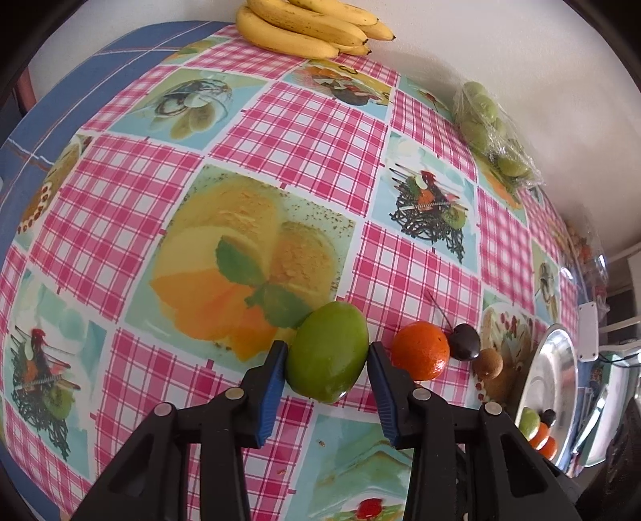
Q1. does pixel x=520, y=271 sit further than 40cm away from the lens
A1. no

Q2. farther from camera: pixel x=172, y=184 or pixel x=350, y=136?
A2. pixel x=350, y=136

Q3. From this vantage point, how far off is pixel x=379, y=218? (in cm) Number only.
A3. 17.3

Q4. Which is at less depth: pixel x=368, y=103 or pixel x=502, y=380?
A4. pixel x=502, y=380

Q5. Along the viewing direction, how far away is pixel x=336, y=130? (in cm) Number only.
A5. 18.4

